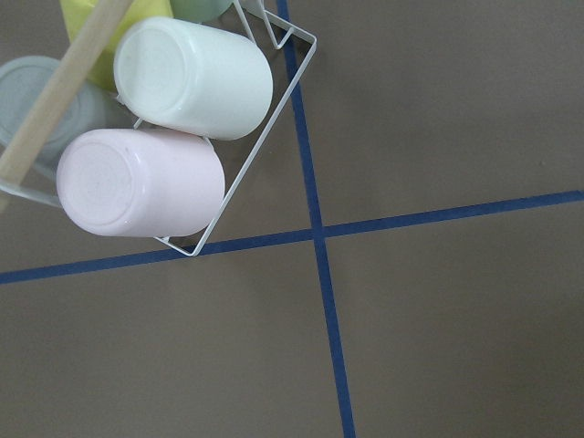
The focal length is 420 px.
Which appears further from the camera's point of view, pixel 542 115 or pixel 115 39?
pixel 542 115

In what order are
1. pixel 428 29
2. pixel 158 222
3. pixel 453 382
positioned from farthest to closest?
pixel 428 29 > pixel 453 382 > pixel 158 222

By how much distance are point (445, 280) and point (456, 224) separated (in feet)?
0.163

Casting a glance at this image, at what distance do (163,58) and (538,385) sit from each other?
14.96 inches

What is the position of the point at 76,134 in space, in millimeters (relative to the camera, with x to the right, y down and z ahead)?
(-121, -49, 237)

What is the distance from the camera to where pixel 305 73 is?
39.0 cm

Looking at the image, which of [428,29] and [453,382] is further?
[428,29]

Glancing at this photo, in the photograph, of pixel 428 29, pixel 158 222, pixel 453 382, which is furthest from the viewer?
pixel 428 29

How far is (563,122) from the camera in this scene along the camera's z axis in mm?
378

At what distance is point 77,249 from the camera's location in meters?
0.380

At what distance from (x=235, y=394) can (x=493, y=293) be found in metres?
0.238

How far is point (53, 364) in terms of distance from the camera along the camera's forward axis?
37.1 centimetres

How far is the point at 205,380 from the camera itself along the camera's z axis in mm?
366

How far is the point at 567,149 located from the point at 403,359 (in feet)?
0.772

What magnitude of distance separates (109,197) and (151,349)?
0.639 ft

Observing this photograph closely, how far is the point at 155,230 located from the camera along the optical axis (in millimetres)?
246

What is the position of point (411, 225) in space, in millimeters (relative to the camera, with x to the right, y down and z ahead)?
(105, 4, 373)

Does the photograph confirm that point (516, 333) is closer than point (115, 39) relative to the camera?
No

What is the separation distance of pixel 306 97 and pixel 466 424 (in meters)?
0.316

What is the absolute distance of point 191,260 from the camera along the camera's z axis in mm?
376

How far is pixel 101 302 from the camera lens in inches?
14.76

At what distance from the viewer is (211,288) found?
1.224 feet

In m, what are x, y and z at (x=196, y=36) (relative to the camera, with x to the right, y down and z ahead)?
(-0.052, -0.101, 0.232)
